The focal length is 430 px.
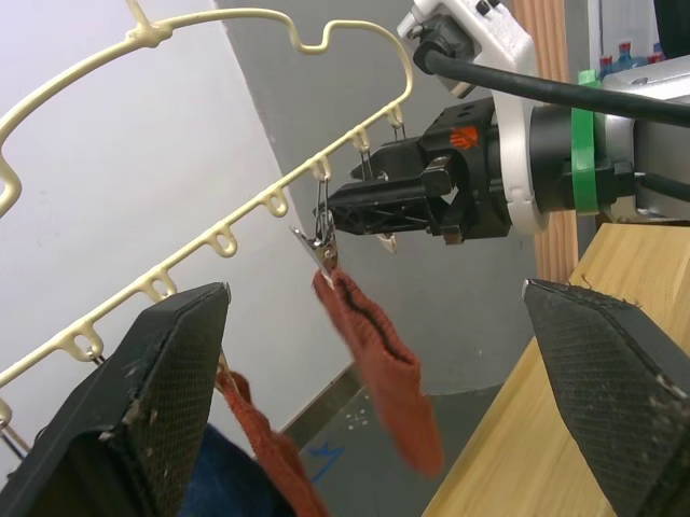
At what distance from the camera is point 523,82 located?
5.01 inches

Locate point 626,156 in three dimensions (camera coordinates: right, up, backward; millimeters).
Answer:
(112, 38, -159)

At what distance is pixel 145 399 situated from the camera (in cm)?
6.1

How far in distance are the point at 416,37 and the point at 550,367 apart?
135 millimetres

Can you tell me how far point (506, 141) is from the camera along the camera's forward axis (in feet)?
0.571

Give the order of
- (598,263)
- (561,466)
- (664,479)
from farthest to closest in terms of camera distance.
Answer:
(598,263) > (561,466) > (664,479)

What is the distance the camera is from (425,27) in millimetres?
162

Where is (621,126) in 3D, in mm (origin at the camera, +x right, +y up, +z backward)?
(108, 48, -156)

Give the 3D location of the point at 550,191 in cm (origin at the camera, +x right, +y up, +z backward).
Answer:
(9.0, 2.7, -17.7)

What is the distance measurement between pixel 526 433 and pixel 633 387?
1.016 feet

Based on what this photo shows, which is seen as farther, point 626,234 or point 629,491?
point 626,234

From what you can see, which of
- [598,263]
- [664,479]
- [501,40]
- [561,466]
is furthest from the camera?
[598,263]

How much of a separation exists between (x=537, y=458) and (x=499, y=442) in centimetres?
3.0

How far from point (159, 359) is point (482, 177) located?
157mm

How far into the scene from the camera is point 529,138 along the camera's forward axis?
17.3cm

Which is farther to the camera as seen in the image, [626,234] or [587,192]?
[626,234]

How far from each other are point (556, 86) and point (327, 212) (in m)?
0.122

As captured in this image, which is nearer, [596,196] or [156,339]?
[156,339]

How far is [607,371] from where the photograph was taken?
0.072 m

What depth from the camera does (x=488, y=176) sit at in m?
0.184

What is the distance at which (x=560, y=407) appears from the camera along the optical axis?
0.296ft

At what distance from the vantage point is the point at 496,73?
0.131 metres

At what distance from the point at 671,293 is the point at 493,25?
37.0cm
